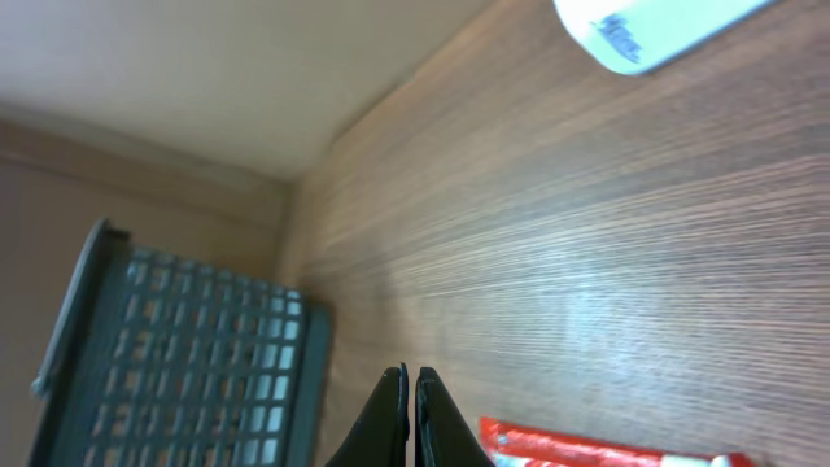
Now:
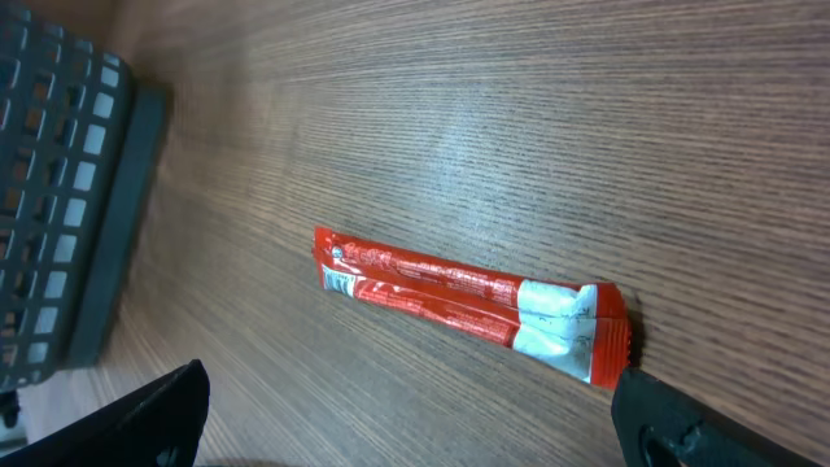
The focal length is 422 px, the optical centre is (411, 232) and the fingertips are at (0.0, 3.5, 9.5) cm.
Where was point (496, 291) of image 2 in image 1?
[643, 465]
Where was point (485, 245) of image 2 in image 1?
[624, 421]
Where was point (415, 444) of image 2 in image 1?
out of view
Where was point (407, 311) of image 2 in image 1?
out of view
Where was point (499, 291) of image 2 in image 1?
[646, 464]
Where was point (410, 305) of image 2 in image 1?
out of view
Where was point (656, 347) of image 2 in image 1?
out of view
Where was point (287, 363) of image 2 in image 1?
out of view
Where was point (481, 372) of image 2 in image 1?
out of view
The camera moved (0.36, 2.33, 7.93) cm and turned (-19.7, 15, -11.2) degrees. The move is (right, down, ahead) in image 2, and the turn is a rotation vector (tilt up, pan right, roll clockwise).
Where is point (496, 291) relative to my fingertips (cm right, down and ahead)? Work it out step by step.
In image 1: (643, 465)
Lens distortion: small, but the parallax is too slight for a reliable depth
Depth by eye ≈ 14.3 cm
Right of the camera = (x - centre x) * depth / focal length = (496 - 411) * 14.3 / 422 = 2.9 cm
Down from the camera = (y - centre y) * depth / focal length = (291 - 232) * 14.3 / 422 = 2.0 cm
From the fingertips = (right, down, depth) - fingertips = (2.9, 2.0, 14.3) - (0.0, 3.5, 9.5) = (2.9, -1.5, 4.8) cm
Between the fingers? no
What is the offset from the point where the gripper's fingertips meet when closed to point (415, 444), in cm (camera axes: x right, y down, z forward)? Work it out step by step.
In image 1: out of view, so can't triangulate
Depth by eye ≈ 17.2 cm
Right of the camera = (x - centre x) * depth / focal length = (415 - 411) * 17.2 / 422 = 0.2 cm
Down from the camera = (y - centre y) * depth / focal length = (444 - 232) * 17.2 / 422 = 8.6 cm
From the fingertips = (right, down, depth) - fingertips = (0.2, 8.6, 17.2) - (0.0, 3.5, 9.5) = (0.2, 5.1, 7.7) cm
Between the fingers? no
